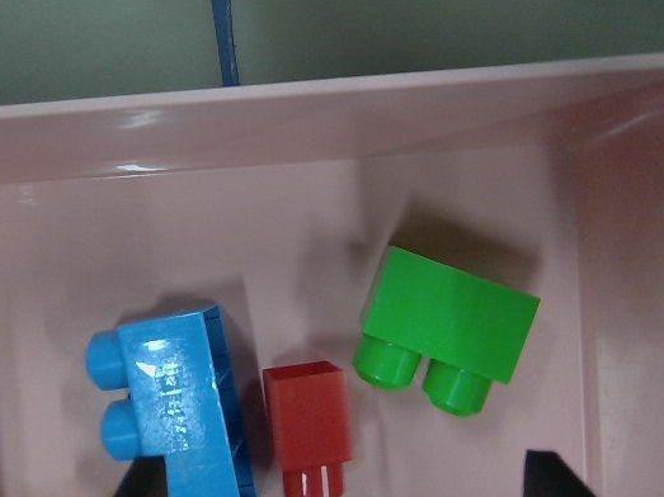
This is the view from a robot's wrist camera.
**Question:** one word, left or right: which side of the blue block at (184,427) is the green block at (447,329) on in the picture?
**Answer:** Right.

**Question:** Which direction, right or left, would a robot push the red block at (309,430) to get it to the blue block at (184,427)?
**Answer:** Left.

**Question:** Is the green block at (447,329) small enough across to fit between gripper fingers set to 14 centimeters? (Y/N)
**Answer:** Y.

**Question:** With respect to the picture, does the green block at (447,329) head down or up to reach the blue block at (184,427)?
**Answer:** Down.

**Question:** Please state whether the green block at (447,329) is down or up from the red block at (309,430) in the image frame.
**Answer:** Up.

